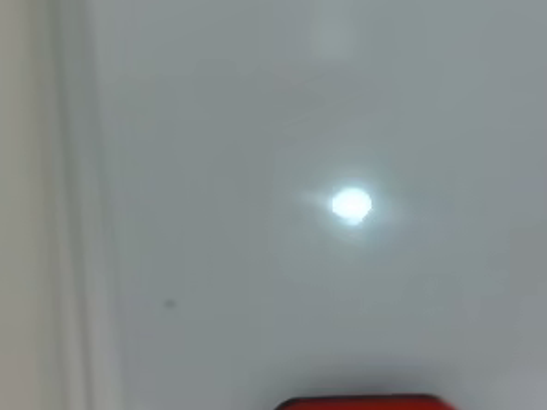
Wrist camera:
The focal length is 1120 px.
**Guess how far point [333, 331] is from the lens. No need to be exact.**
30cm

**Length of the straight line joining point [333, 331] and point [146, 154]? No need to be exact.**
7cm

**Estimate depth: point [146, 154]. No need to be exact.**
31cm

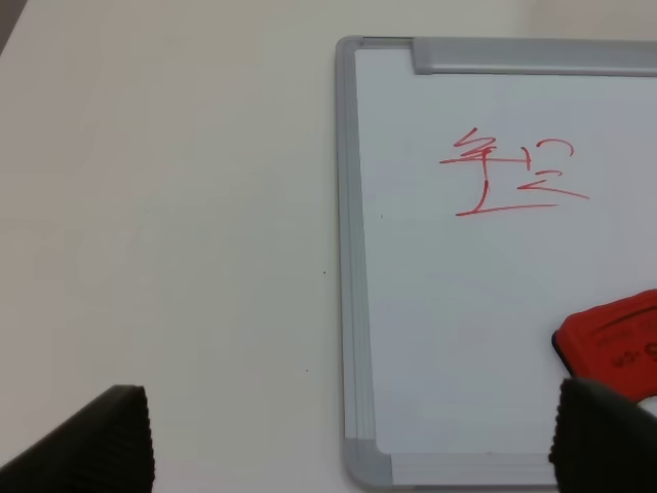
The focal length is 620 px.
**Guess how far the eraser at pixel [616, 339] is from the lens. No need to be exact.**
35cm

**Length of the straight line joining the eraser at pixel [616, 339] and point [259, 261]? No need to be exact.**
21cm

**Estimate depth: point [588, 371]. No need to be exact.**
34cm

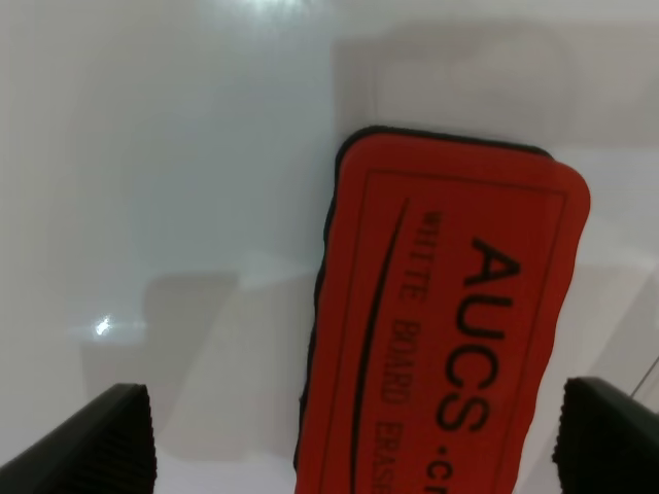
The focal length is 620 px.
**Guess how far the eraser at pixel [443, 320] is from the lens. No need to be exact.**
14cm

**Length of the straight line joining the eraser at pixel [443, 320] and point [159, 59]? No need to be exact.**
8cm

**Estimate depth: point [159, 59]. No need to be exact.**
14cm

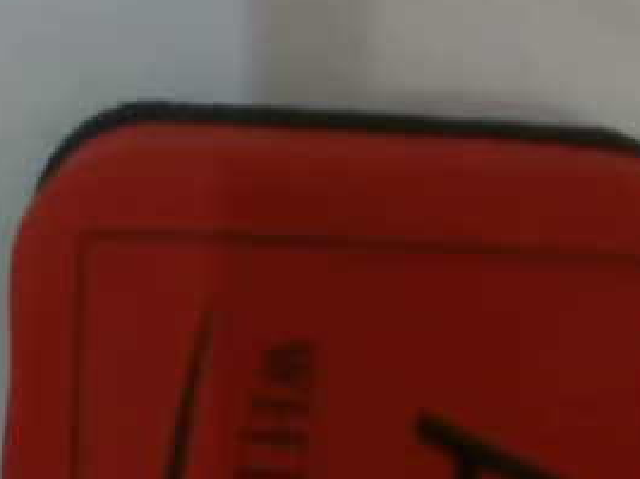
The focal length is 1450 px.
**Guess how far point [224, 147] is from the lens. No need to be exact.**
10cm

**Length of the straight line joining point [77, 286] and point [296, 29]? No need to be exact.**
3cm

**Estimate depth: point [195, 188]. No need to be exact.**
10cm

